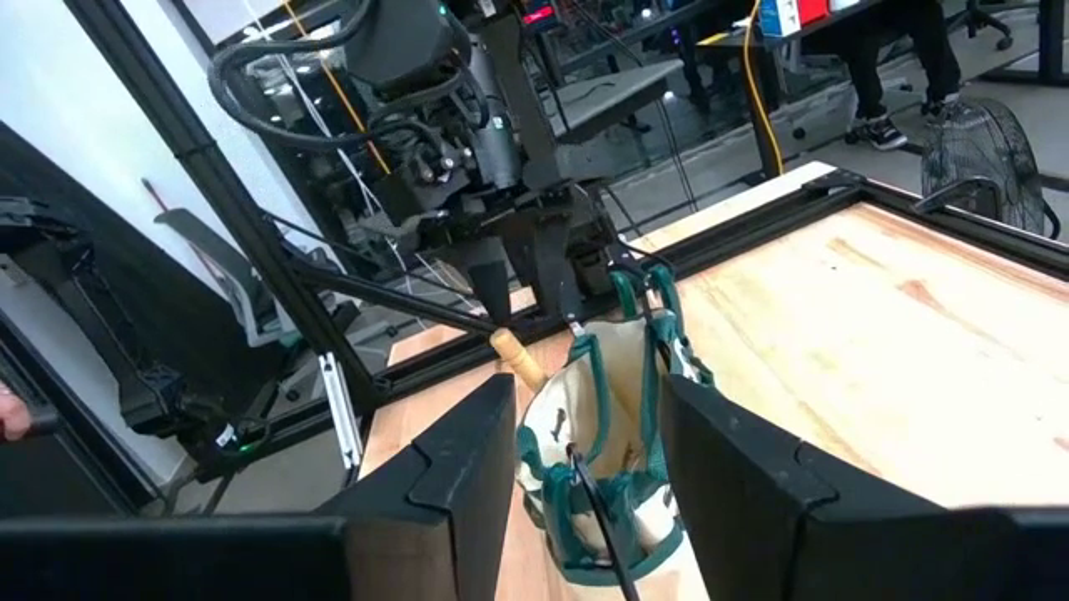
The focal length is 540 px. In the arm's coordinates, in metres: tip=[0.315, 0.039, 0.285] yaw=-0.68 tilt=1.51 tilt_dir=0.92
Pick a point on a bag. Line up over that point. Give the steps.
Bag: at (588, 423)
Where the gripper would land: below the picture
Error right in the picture ≈ -0.053 m
Error up in the picture ≈ 0.210 m
Picture right, in the arm's axes = (cos(yaw), sin(yaw)) = (cos(-0.68), sin(-0.68)) = (0.778, -0.629)
Picture up, in the arm's axes = (-sin(yaw), cos(yaw)) = (0.629, 0.778)
Move = error right × picture right + error up × picture up = -0.053 × (0.778, -0.629) + 0.210 × (0.629, 0.778) = (0.091, 0.197) m
New position = tip + move = (0.315, 0.039) + (0.091, 0.197) = (0.406, 0.236) m
Distance to move = √(0.091² + 0.197²) = 0.217 m
Lined up before moving (within 0.02 m)? 0.217 ≥ 0.02, so no
